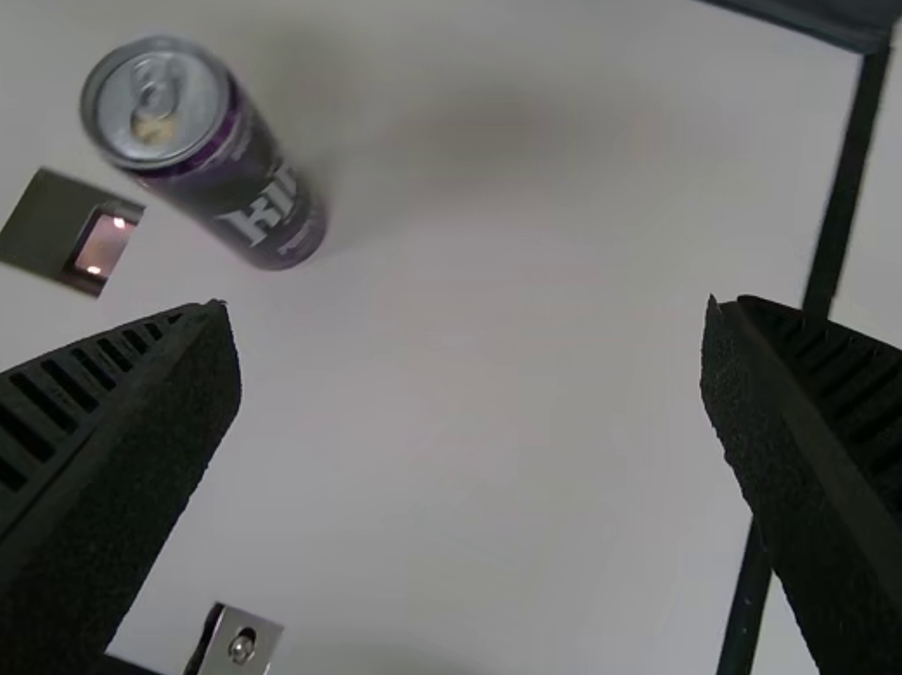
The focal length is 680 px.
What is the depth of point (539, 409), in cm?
37.5
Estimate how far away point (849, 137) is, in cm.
42.6
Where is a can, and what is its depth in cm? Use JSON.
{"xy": [165, 111], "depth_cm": 25.4}
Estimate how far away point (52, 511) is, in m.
0.068
